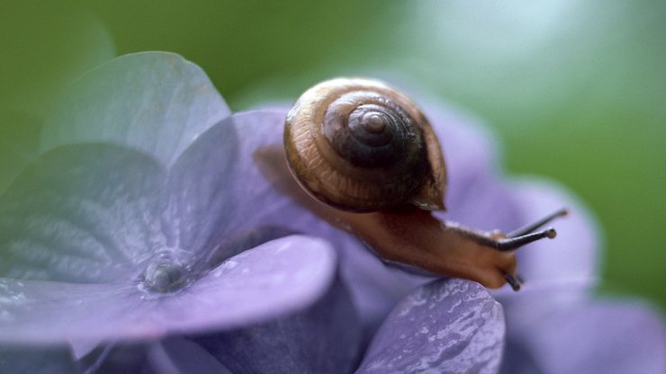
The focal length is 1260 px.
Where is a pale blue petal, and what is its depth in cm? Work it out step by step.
Location: (137, 106)
Edges: (49, 117), (220, 97)
Apparent span = sqrt((220 - 49)^2 + (117 - 97)^2) = 172 px
True span ≈ 1.4 cm
Depth = focal length * true span / apparent span = 1260 * 1.4 / 172 = 10.3 cm
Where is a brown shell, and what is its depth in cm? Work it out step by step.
Location: (364, 146)
Edges: (288, 114), (445, 184)
Apparent span = sqrt((445 - 288)^2 + (184 - 114)^2) = 172 px
True span ≈ 1.5 cm
Depth = focal length * true span / apparent span = 1260 * 1.5 / 172 = 11.0 cm
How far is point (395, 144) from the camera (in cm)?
11.3
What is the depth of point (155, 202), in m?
0.104
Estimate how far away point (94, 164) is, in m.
0.103
